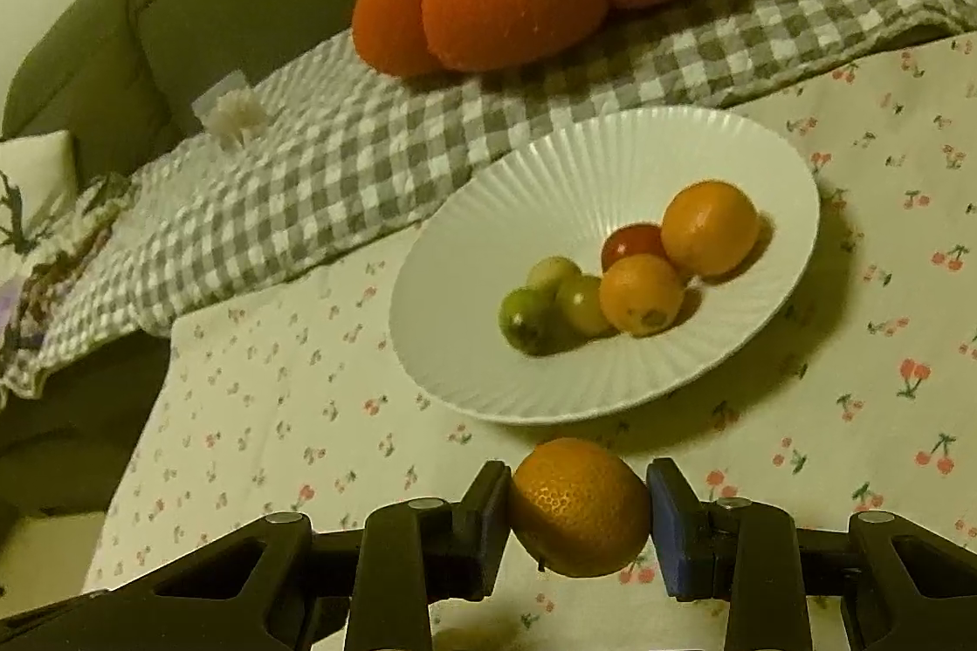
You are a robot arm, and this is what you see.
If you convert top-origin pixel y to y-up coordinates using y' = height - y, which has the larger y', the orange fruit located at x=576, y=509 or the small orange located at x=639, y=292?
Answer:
the small orange
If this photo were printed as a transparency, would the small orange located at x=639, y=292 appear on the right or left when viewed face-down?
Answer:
left
